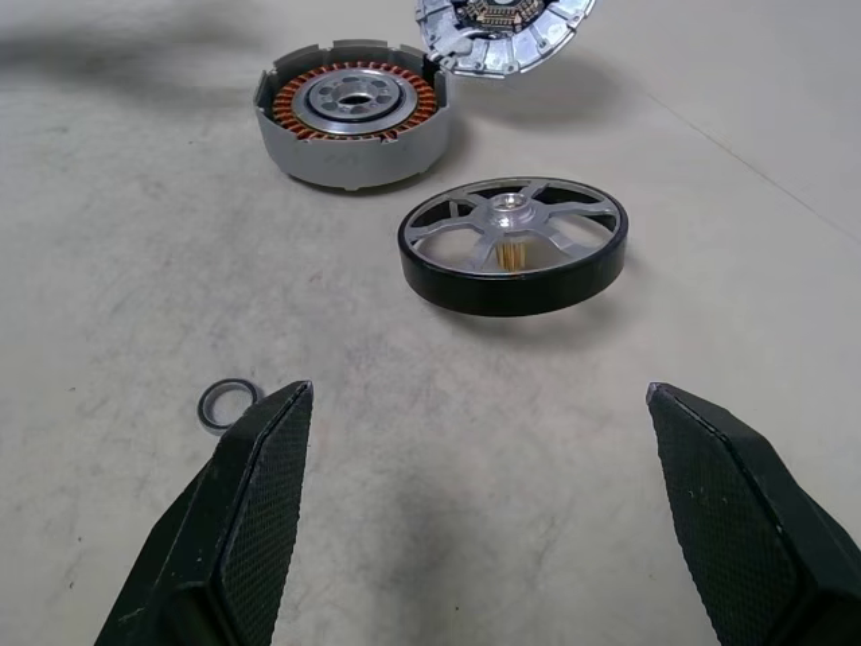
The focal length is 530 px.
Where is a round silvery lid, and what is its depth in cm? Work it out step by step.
Pixel: (494, 39)
Edges: (424, 39), (571, 39)
Size in pixels = 571 - 424 = 147 px
True size ~ 6.9 cm
Depth = focal length * true size / size in pixels = 530 * 6.9 / 147 = 24.9 cm
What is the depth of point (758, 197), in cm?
22.3
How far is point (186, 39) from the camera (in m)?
0.313
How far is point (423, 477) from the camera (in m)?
0.147
